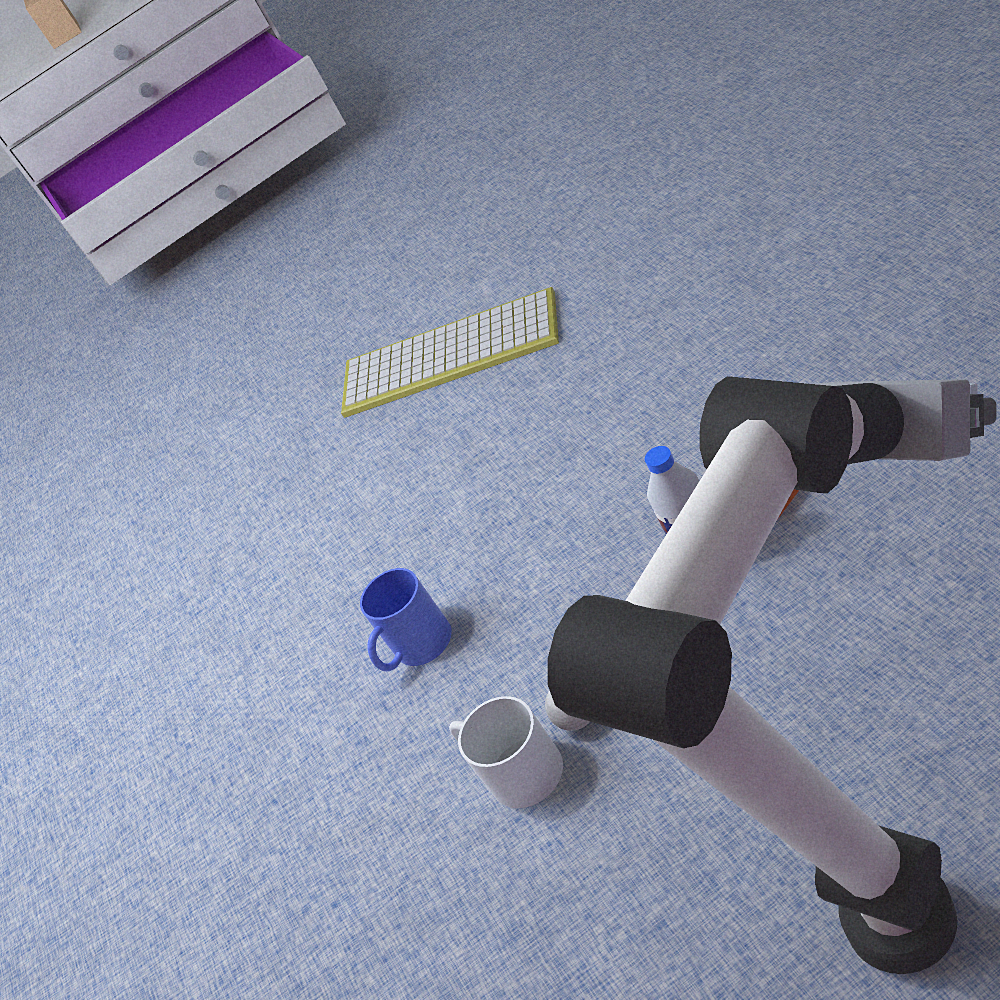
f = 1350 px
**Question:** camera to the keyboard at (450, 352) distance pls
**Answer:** 207 cm

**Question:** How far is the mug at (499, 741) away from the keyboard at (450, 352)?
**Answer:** 75 cm

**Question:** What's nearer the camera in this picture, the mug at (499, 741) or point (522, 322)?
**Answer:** the mug at (499, 741)

